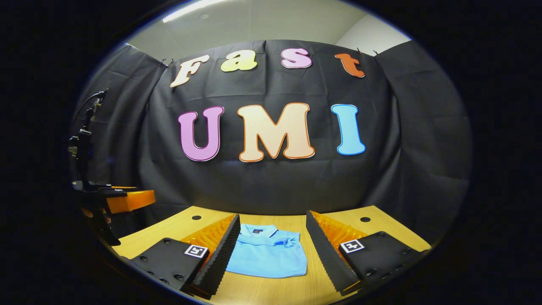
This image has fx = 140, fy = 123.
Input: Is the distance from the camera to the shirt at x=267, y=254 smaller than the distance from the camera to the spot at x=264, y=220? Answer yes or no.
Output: Yes
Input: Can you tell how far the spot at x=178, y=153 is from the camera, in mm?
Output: 608
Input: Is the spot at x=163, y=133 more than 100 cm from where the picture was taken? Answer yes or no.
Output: No
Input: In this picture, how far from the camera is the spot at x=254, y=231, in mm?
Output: 477
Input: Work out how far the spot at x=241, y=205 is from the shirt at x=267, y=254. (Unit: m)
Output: 0.362
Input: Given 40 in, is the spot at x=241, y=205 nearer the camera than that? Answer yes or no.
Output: Yes
